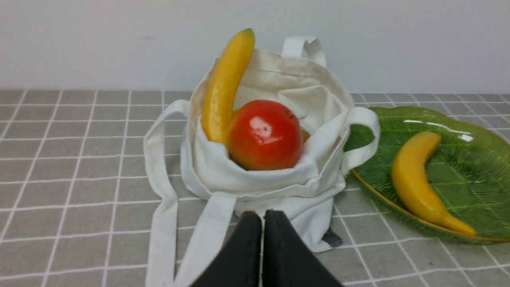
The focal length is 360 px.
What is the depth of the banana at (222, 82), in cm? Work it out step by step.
Physical size ≈ 3.2 cm
Edges: (209, 79), (237, 87)
Size in the image = √((237 − 209)² + (87 − 79)²) = 29 px
Depth = focal length × physical size / size in the image = 360 × 3.2 / 29 = 39.7 cm
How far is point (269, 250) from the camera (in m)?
0.096
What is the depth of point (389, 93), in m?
0.668
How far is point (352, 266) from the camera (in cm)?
35.4
